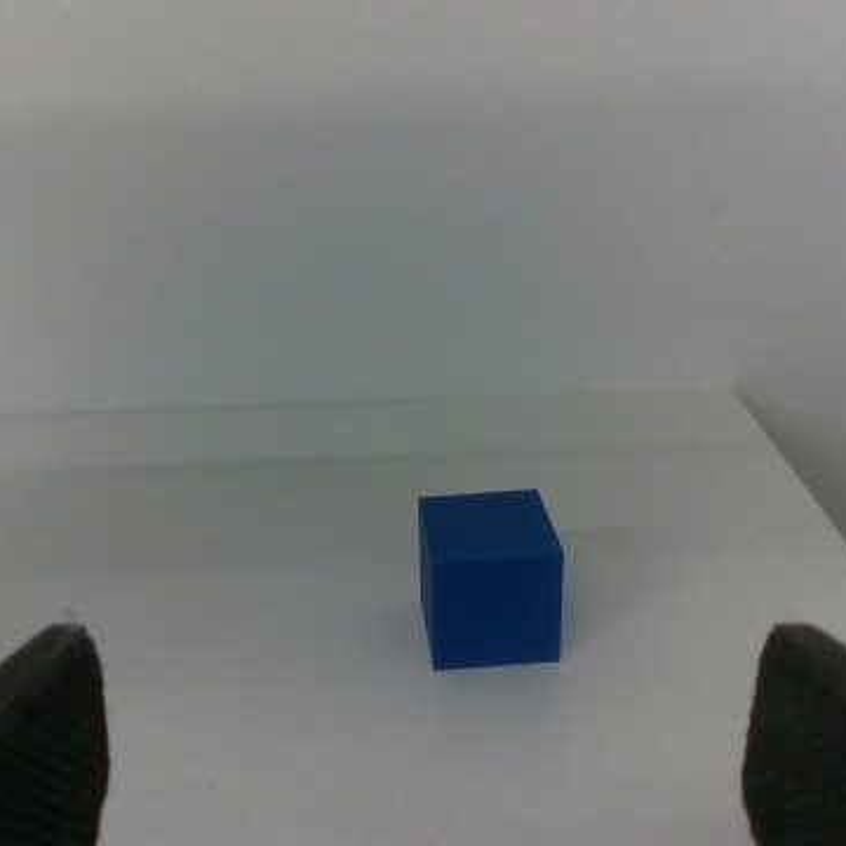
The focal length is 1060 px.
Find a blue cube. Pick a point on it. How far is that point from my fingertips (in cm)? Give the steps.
Where the fingertips would meet: at (431, 704), depth ≈ 11.9 cm
Blue cube: at (494, 579), depth ≈ 39.5 cm
Ahead = object depth - fingertip depth = 39.5 - 11.9 = 27.6 cm
Right of the fingertips ≈ 3.9 cm
Down from the fingertips ≈ 2.7 cm
Distance = sqrt(ahead^2 + right^2 + down^2) = sqrt(27.6^2 + 3.9^2 + 2.7^2) = 28.0 cm
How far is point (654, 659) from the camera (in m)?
0.428
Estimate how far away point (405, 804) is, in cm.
36.1
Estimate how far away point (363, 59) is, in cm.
58.2
